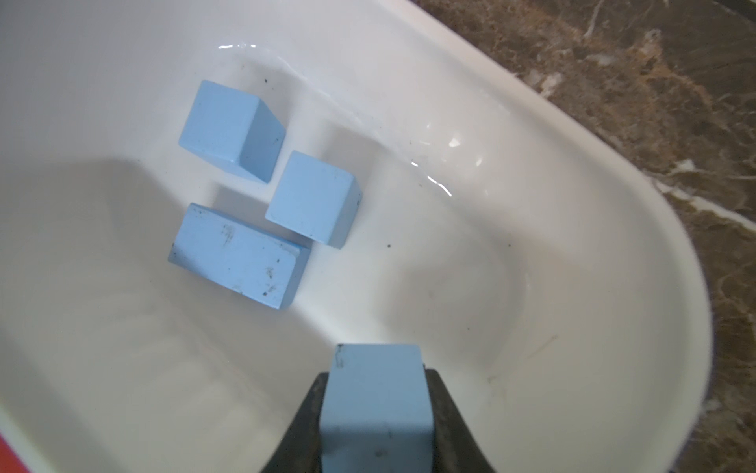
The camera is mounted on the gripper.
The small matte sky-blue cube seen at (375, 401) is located 2.5 cm from the end effector's fingertips.
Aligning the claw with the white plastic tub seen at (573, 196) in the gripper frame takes 6.0 cm right and 6.1 cm up.
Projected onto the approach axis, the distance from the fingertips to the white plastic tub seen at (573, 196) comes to 1.6 cm.
